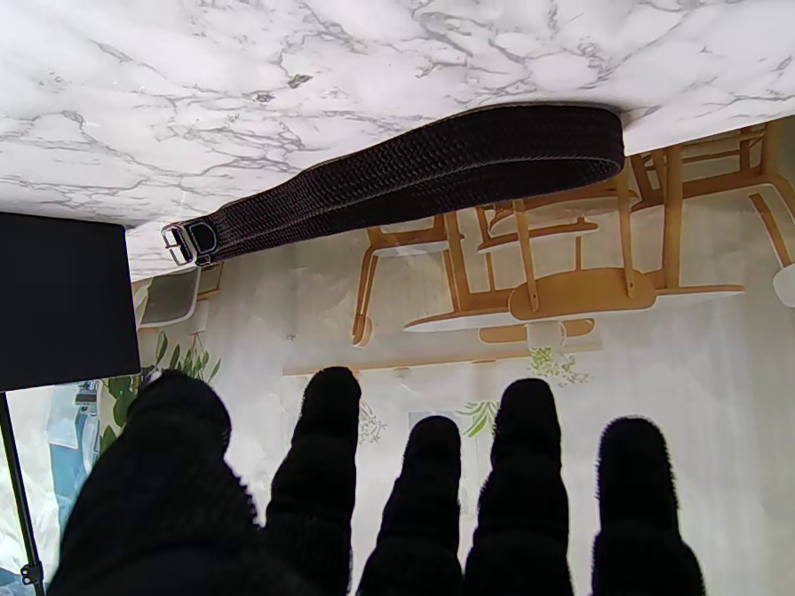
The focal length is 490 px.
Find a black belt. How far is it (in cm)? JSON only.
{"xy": [417, 169], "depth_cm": 31.8}
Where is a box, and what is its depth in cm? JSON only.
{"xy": [18, 303], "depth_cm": 40.2}
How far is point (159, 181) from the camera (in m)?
0.364
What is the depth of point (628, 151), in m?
0.396
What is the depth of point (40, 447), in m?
1.241
